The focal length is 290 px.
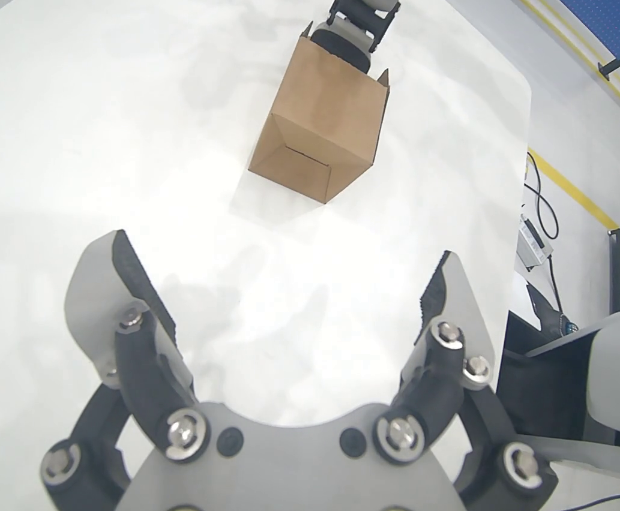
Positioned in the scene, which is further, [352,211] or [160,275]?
[352,211]

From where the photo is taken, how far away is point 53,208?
0.186 metres

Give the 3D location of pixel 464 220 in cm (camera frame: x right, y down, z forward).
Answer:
(19.1, -4.3, 35.8)

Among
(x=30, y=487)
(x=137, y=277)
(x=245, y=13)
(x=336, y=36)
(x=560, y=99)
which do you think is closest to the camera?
(x=137, y=277)

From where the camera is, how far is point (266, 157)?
23.0 cm

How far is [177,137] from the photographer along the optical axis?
233 millimetres

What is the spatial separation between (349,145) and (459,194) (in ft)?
0.747

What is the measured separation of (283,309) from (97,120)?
0.213 metres

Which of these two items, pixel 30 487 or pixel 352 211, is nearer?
pixel 30 487

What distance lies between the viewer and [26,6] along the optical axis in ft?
0.654

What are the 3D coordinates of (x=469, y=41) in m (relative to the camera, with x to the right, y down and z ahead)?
(0.276, -0.366, 0.467)

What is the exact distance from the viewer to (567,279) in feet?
4.638

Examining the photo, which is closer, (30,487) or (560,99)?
(30,487)

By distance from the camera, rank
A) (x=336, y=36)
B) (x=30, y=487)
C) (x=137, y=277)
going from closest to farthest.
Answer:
(x=137, y=277)
(x=30, y=487)
(x=336, y=36)

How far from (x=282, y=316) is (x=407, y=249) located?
0.509 ft

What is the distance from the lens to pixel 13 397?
156 millimetres

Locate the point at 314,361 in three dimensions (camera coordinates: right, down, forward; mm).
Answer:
(4, 87, 240)

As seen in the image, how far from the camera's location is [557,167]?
5.310 feet

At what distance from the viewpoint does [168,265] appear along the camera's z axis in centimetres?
21.0

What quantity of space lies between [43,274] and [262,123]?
214 mm

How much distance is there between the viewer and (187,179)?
22.9 cm

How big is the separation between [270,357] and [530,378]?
578 mm

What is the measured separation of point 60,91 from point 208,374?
0.250m
